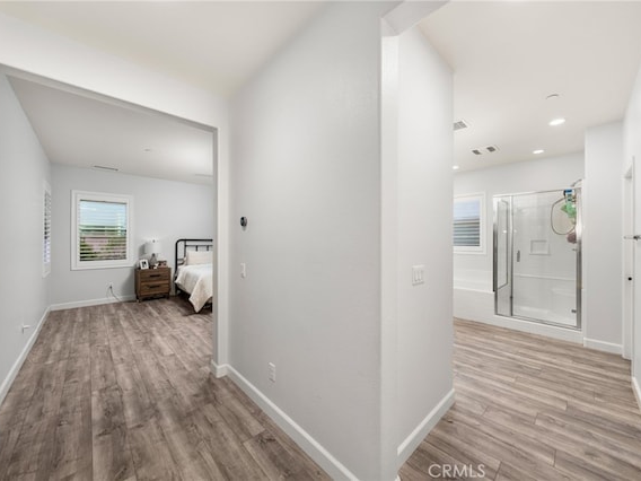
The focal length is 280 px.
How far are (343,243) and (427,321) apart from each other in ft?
2.80

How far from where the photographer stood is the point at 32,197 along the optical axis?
3512mm

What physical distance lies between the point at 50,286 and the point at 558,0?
7179mm

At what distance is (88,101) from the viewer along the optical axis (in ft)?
9.14

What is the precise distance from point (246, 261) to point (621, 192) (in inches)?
158

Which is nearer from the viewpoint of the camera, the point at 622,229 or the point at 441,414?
the point at 441,414

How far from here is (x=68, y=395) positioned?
235 cm

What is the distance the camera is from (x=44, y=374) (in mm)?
2710

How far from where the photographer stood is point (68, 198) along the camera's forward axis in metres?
5.20

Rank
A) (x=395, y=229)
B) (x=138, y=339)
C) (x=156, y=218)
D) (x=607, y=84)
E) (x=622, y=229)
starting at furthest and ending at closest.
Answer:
(x=156, y=218) > (x=138, y=339) > (x=622, y=229) > (x=607, y=84) > (x=395, y=229)

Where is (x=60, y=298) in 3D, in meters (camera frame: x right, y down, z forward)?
(-4.57, 1.02, 5.12)

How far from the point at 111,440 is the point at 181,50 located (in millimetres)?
2641

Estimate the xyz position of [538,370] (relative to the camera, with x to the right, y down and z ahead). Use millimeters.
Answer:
(2124, 1264, 2630)

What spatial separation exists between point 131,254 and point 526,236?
24.1ft

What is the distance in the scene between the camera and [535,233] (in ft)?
14.1

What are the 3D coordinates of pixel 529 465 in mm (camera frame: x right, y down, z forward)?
(1190, 1276, 1539)

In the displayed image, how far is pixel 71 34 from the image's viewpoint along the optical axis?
1886mm

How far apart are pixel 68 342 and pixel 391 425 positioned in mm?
4079

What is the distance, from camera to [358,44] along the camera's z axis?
4.56 ft

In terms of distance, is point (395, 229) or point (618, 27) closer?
point (395, 229)

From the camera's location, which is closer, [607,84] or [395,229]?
[395,229]

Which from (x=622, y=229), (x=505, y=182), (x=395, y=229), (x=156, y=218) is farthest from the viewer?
(x=156, y=218)

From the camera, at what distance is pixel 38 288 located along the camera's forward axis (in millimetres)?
3972
